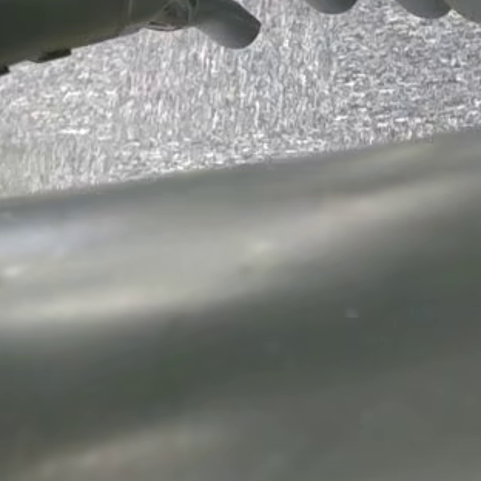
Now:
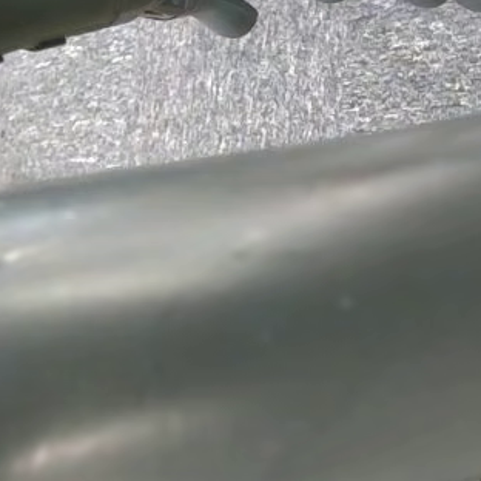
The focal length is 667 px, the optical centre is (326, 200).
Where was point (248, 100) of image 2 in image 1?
[243, 74]
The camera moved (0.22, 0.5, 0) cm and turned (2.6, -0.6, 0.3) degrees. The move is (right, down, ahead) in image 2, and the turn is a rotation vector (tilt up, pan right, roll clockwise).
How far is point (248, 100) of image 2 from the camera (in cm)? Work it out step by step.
Same point in image 1: (243, 74)
Lens distortion: small
Without the rotation = (243, 74) rotated by (-2.6, 0.6, -0.3) degrees = (250, 106)
Parallax in y = 106 - 100 = 6 px, too small to triangulate
Depth ≈ 69.7 cm
